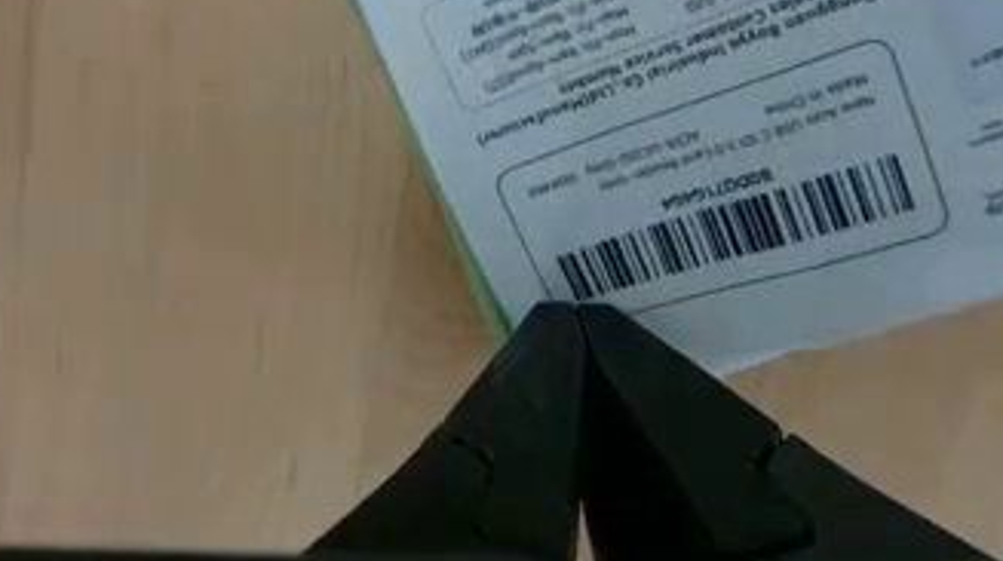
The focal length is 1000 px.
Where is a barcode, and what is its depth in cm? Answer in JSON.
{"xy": [851, 197], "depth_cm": 10.2}
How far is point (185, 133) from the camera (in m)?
0.117
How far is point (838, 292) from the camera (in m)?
0.106
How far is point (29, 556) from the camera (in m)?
0.035
